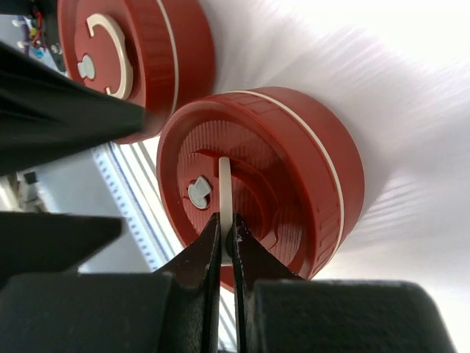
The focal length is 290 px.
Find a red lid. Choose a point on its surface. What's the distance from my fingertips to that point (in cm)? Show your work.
Where the fingertips would meet: at (227, 218), depth: about 14.9 cm
Red lid: at (297, 174), depth: about 11.4 cm
Forward = object depth - fingertip depth = 11.4 - 14.9 = -3.5 cm
Right of the fingertips: about 2.9 cm
Down from the fingertips: about -2.2 cm
Total distance = sqrt(forward^2 + right^2 + down^2) = sqrt((-3.5)^2 + 2.9^2 + (-2.2)^2) = 5.0 cm
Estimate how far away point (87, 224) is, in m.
0.171
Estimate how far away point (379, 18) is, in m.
0.131
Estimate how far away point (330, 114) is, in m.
0.155
